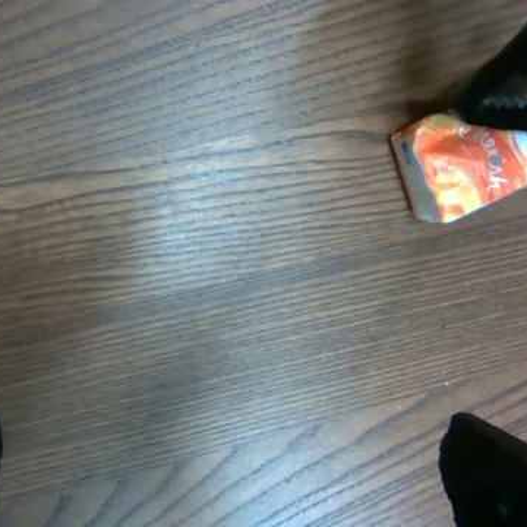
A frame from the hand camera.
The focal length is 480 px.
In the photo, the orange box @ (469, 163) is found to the right of the gripper.
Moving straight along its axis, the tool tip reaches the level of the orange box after 7 inches.
